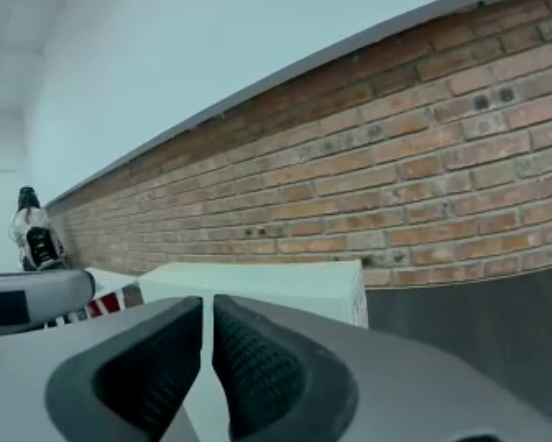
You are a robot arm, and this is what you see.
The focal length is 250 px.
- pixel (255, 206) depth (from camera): 0.905 m.
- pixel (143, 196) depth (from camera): 1.242 m.
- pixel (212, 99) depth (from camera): 0.712 m.
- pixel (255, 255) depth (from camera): 0.960 m.
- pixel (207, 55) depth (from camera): 0.671 m.
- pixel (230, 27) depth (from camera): 0.605 m.
